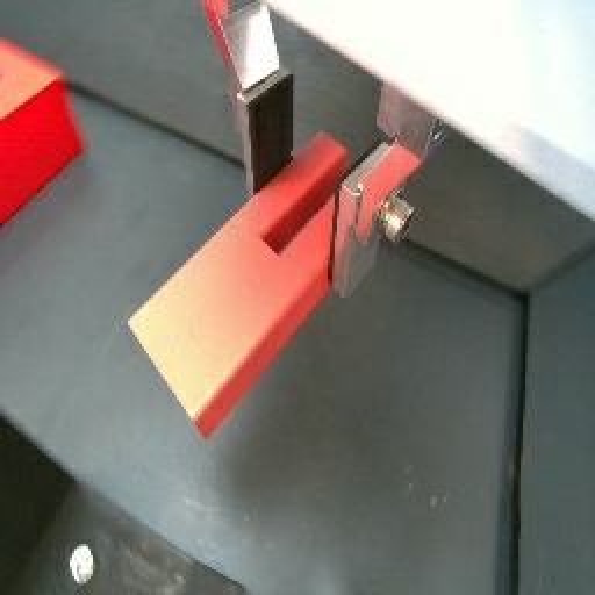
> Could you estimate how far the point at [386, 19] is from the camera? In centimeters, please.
6.9cm.
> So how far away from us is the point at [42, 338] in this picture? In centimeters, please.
23.0cm.
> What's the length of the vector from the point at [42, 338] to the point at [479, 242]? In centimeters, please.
30.1cm.
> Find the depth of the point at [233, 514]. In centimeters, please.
19.1cm.
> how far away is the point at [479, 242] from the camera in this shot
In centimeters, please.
26.1cm.
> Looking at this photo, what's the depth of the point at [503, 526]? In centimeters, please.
19.6cm.
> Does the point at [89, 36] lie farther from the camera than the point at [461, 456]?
Yep.
